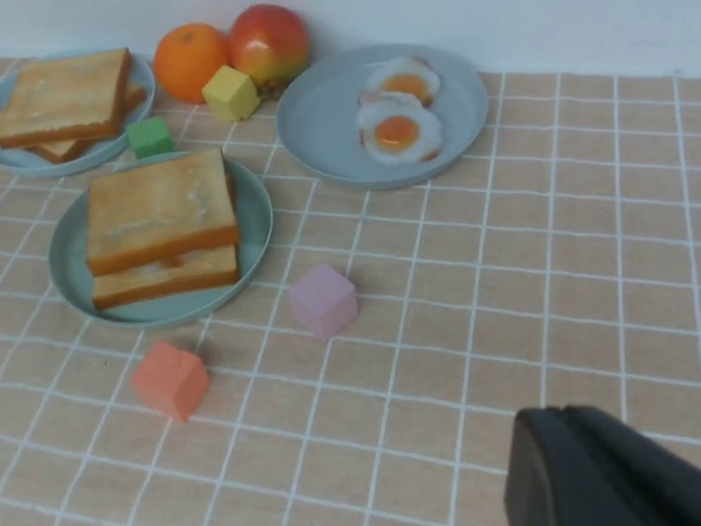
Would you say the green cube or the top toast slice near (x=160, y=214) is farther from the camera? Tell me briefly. That's the green cube.
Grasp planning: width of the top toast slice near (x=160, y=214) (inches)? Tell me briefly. I'd put it at 4.5 inches.
